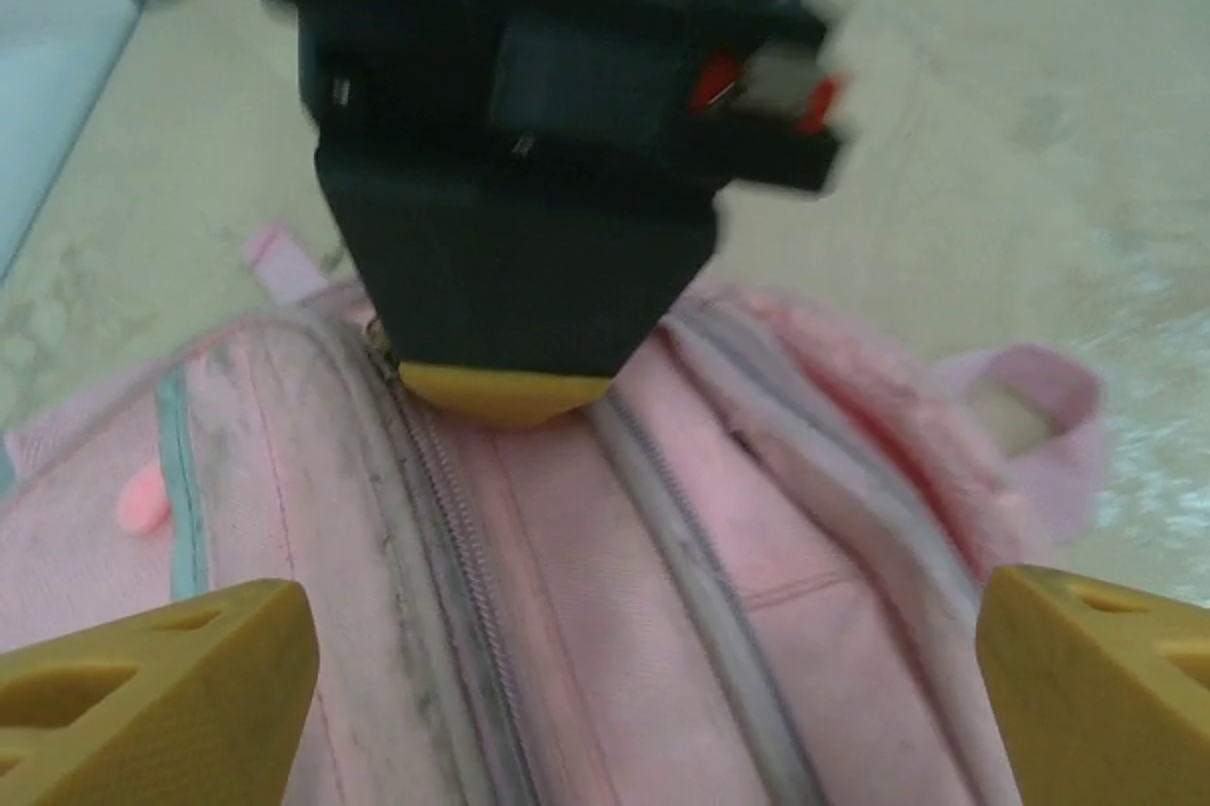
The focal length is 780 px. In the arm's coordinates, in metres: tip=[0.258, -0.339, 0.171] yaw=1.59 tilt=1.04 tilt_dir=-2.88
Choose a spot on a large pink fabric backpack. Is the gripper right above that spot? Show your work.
Large pink fabric backpack: pixel (695, 591)
Spot straight below the gripper: (764, 668)
Gap right in the image ≈ -0.013 m
Gap up in the image ≈ 0.014 m
Image right, in the arm's axes = (cos(yaw), sin(yaw)) = (cos(1.59), sin(1.59)) = (-0.019, 1.000)
Image up, in the arm's axes = (-sin(yaw), cos(yaw)) = (-1.000, -0.019)
Move = gap right * image right + gap up * image up = -0.013 * (-0.019, 1.000) + 0.014 * (-1.000, -0.019) = (-0.014, -0.013) m
New position = tip + move = (0.258, -0.339) + (-0.014, -0.013) = (0.244, -0.352) m
Length of the move = sqrt((-0.014)^2 + (-0.013)^2) = 0.019 m
Lined up (within 0.02 m)? 0.019 < 0.02, so yes
